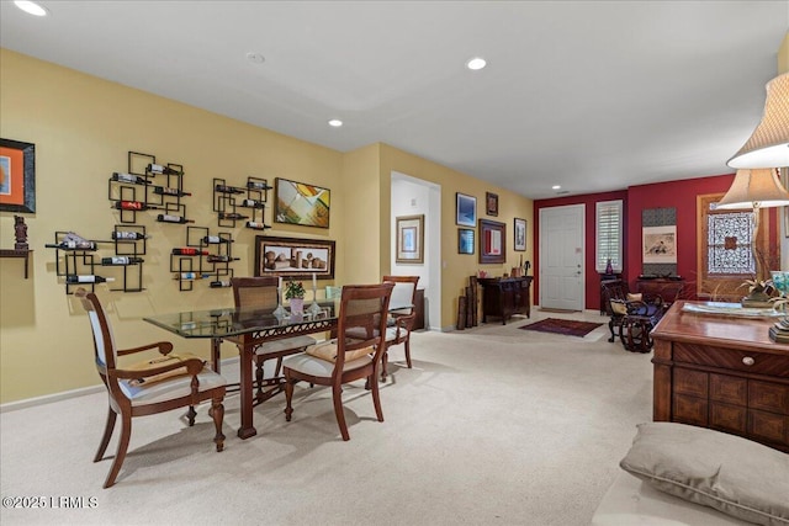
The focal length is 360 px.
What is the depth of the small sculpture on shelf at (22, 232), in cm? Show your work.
Opposite edges: (20, 215), (21, 250)
Physical size ≈ 25.6 cm
Apparent size = √((21 - 20)² + (250 - 215)²) = 35 px
Depth = focal length · physical size / apparent size = 360 · 25.6 / 35 = 263.3 cm
